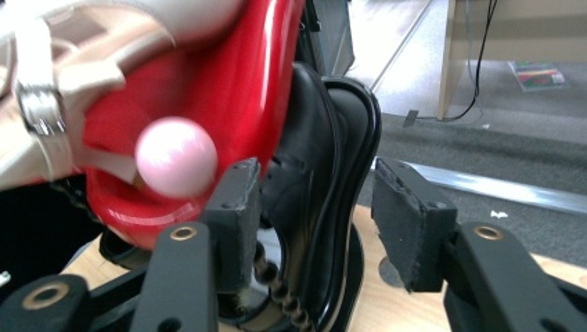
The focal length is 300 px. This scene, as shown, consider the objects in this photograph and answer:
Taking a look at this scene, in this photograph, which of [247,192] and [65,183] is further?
[65,183]

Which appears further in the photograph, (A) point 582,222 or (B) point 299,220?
(A) point 582,222

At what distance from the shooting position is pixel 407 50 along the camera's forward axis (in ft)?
6.876

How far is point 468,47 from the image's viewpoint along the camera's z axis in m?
1.240

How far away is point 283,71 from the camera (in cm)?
15.0

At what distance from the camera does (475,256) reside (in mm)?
60

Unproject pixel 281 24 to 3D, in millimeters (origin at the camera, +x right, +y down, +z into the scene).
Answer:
(-5, -74, 155)

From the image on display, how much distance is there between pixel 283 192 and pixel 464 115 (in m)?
1.561

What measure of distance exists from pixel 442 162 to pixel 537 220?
0.406 m

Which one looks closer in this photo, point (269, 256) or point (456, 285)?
point (456, 285)

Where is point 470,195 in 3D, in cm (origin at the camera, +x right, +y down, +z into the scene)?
(71.0, 11.6, 119.2)

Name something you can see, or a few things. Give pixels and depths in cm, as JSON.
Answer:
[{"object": "pink ball", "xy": [175, 157], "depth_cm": 11.3}, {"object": "curled-up red lip", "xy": [263, 76], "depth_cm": 14.6}]

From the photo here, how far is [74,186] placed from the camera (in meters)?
0.313

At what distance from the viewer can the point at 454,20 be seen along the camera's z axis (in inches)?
47.01

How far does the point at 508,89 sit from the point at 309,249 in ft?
5.852

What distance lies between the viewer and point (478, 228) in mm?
68

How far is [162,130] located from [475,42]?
1436 millimetres

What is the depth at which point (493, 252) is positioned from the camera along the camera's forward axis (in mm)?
61
